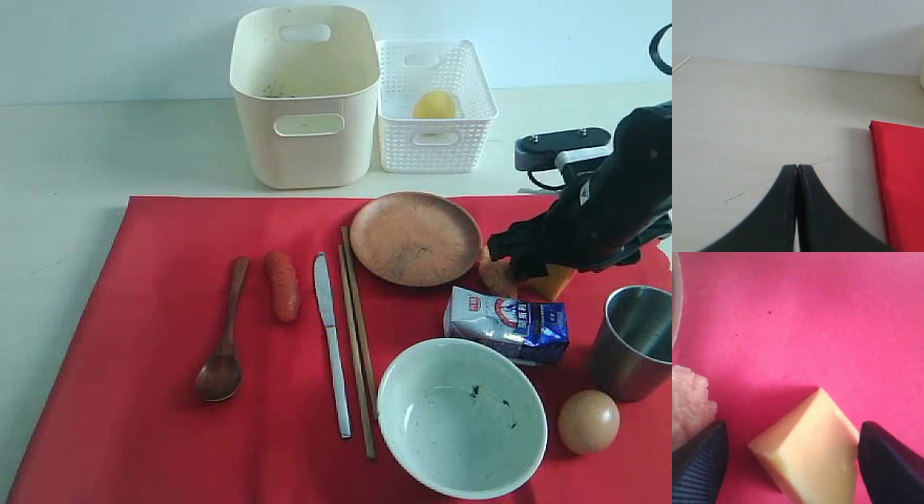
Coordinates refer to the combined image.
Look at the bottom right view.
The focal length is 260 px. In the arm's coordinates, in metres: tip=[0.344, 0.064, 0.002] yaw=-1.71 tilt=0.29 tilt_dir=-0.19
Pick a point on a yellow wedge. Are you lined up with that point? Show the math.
Yellow wedge: at (809, 454)
Where the gripper would land: (795, 440)
Offset right in the picture ≈ 0.005 m
Offset up in the picture ≈ 0.002 m
Picture right, in the arm's axes = (cos(yaw), sin(yaw)) = (cos(-1.71), sin(-1.71)) = (-0.139, -0.990)
Picture up, in the arm's axes = (-sin(yaw), cos(yaw)) = (0.990, -0.139)
Move = offset right × picture right + offset up × picture up = 0.005 × (-0.139, -0.990) + 0.002 × (0.990, -0.139) = (0.001, -0.005) m
Target = tip + move = (0.344, 0.064) + (0.001, -0.005) = (0.345, 0.059) m
Distance to move = √(0.001² + (-0.005)²) = 0.005 m
Lined up (within 0.02 m)? 0.005 < 0.02, so yes
